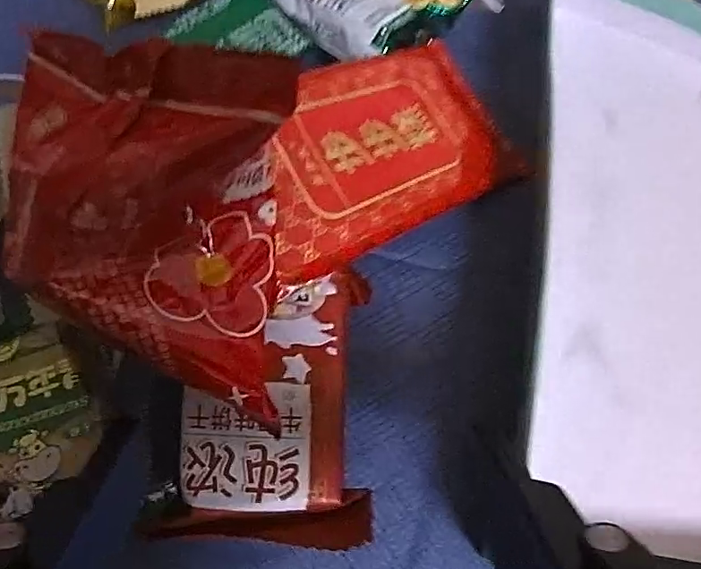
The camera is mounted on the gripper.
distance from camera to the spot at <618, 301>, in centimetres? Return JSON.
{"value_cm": 16.6}
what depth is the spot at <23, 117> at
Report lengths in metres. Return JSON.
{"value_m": 0.094}
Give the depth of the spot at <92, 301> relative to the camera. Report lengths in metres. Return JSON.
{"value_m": 0.091}
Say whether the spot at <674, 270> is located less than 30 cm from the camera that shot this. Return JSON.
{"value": true}
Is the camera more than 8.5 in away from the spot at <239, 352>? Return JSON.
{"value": false}
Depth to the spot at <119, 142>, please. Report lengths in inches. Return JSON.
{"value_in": 3.2}
